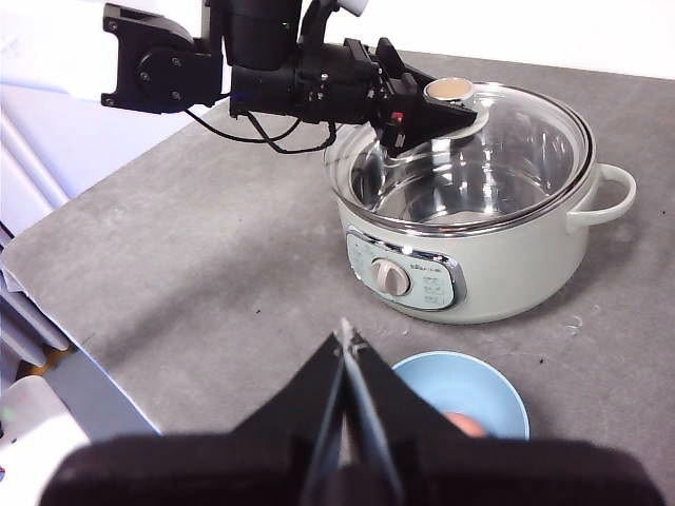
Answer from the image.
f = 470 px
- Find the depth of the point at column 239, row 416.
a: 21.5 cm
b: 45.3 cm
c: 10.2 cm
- b
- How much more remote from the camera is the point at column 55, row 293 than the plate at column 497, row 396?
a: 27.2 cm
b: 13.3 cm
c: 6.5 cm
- a
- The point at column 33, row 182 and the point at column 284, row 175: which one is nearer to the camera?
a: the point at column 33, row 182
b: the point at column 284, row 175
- b
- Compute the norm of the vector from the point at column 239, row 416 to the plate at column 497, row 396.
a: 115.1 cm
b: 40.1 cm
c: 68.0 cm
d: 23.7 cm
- d
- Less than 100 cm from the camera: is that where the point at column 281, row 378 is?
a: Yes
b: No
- a
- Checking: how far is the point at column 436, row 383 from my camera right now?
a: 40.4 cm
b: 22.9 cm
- a
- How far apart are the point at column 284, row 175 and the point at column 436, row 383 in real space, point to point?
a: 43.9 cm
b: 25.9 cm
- a
